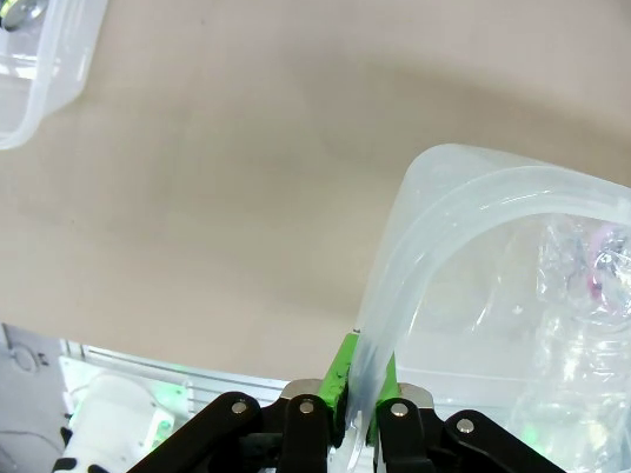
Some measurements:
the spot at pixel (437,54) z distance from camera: 12 inches
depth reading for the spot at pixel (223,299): 15 inches
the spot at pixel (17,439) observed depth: 75 inches
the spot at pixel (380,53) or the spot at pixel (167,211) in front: the spot at pixel (380,53)
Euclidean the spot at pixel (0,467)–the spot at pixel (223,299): 124 inches
